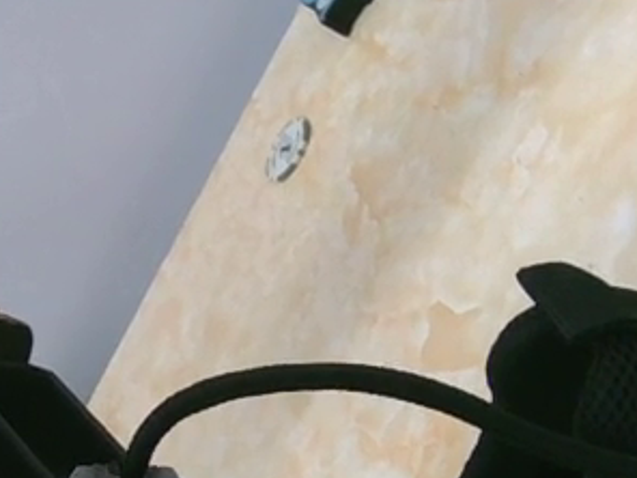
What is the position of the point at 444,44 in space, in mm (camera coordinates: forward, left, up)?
(465, -56, 89)

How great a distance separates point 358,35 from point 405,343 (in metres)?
0.219

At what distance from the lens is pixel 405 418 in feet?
1.213

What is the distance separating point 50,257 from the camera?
0.700m

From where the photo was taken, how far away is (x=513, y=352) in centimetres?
16.9

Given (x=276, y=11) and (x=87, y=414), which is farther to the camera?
(x=276, y=11)

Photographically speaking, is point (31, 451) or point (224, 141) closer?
point (31, 451)

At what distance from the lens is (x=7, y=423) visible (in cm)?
18.0

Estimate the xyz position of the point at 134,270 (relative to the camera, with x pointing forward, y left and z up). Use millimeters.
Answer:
(727, 146, -24)

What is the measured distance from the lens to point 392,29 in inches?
20.29

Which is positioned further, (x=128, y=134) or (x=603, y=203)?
(x=128, y=134)

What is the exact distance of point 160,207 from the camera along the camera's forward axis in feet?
2.346

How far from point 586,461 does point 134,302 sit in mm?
616

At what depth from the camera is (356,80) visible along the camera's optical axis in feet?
1.730

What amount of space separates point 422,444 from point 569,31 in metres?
0.169

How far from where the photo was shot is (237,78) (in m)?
0.700

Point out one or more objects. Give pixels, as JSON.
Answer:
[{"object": "thin black lace", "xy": [321, 384]}]

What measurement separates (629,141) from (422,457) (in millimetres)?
130
